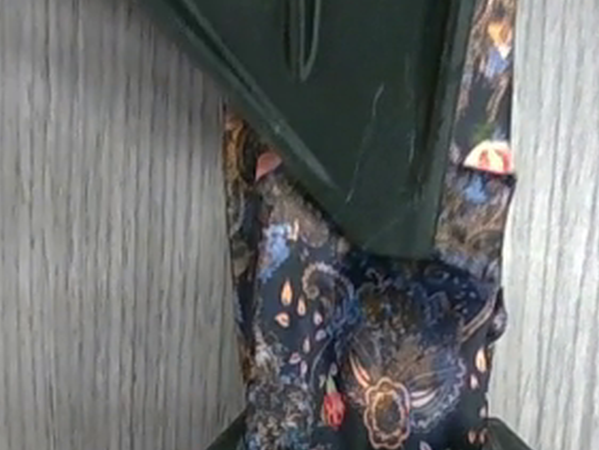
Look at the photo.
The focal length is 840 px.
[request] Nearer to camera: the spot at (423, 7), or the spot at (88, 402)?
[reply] spot at (423, 7)
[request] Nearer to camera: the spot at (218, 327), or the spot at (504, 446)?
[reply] spot at (504, 446)
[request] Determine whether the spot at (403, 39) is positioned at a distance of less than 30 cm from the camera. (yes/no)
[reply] yes
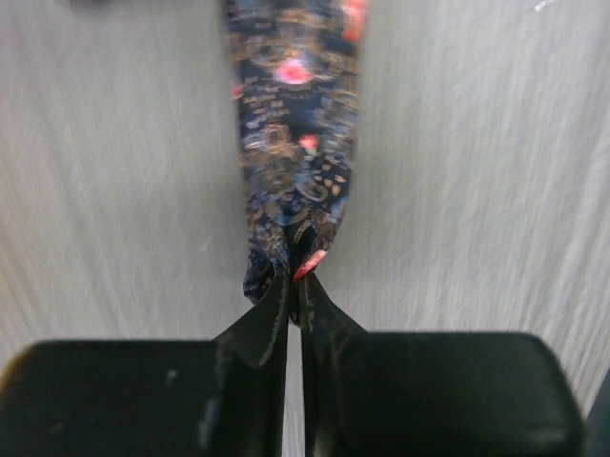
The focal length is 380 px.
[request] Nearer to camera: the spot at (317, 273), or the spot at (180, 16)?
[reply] spot at (180, 16)
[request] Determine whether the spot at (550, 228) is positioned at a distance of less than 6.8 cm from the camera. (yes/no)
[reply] no
